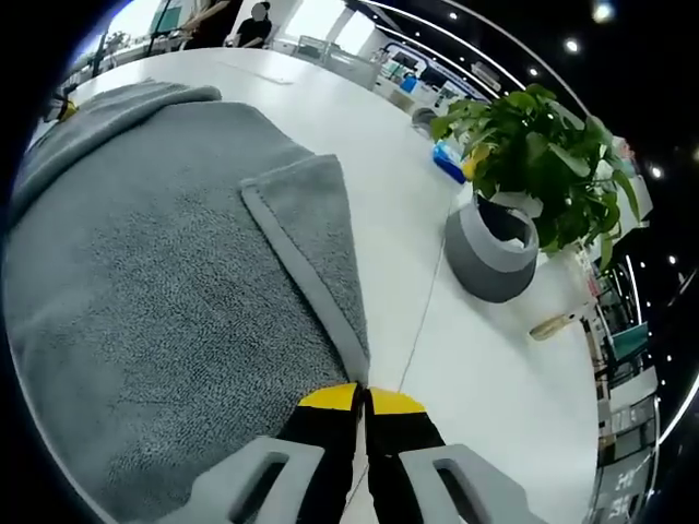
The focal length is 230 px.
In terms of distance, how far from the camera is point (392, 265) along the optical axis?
19.1 cm

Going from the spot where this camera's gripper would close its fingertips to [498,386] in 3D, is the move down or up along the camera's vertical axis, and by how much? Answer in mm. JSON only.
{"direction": "down", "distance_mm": 55}

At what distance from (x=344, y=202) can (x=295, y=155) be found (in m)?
0.076

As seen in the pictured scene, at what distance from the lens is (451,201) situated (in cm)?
37.3

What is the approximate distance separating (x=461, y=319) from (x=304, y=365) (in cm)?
15.7

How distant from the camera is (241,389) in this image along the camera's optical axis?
0.293ft

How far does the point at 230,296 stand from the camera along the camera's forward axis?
0.109 meters

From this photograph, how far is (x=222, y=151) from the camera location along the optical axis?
162mm

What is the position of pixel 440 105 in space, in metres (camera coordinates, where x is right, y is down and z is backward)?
(1.101, -2.275, -2.292)

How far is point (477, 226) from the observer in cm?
21.7

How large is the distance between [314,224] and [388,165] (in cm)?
21.7

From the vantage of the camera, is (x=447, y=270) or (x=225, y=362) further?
(x=447, y=270)

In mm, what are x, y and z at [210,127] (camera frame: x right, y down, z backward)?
(-159, -161, -171)

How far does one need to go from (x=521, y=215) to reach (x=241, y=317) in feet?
0.967

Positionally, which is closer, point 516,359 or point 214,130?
point 214,130

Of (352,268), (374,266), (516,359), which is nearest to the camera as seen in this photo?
(352,268)

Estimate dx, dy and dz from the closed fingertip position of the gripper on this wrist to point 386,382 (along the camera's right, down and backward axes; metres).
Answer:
(0.006, 0.010, -0.003)

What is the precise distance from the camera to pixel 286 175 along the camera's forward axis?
174 millimetres

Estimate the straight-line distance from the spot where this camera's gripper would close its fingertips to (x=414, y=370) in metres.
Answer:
0.034

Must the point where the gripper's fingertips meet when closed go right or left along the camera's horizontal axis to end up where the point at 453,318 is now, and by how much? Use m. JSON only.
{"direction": "right", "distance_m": 0.077}

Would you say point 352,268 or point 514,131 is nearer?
point 352,268

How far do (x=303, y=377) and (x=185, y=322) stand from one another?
67 millimetres

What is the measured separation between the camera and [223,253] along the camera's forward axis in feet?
0.387

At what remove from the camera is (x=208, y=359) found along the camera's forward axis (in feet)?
0.289

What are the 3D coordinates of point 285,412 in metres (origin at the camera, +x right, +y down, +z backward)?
(-0.034, 0.065, -0.092)

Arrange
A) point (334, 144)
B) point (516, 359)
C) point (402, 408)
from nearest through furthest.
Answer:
point (402, 408), point (516, 359), point (334, 144)

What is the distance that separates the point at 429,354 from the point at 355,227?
12.0 centimetres
